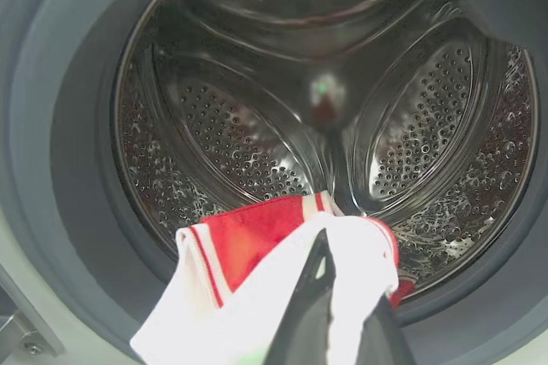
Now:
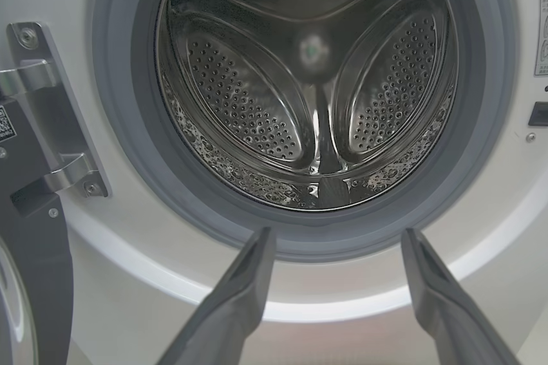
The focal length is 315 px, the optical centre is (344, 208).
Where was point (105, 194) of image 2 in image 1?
[54, 353]
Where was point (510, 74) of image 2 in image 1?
out of view
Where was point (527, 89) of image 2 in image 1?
out of view
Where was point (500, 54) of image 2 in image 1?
out of view
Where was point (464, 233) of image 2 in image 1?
out of view
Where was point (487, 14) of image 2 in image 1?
out of view
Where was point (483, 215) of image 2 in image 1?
out of view
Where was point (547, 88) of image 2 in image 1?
out of view
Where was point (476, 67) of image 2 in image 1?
out of view
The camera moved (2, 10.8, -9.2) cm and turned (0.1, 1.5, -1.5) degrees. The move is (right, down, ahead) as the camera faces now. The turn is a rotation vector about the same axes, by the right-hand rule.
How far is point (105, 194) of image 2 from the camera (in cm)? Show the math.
Match in image 1: (54, 353)
Lens distortion: too large to triangulate
Depth ≈ 29.2 cm
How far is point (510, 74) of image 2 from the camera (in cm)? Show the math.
Match in image 1: out of view, so can't triangulate
Depth ≈ 27.0 cm
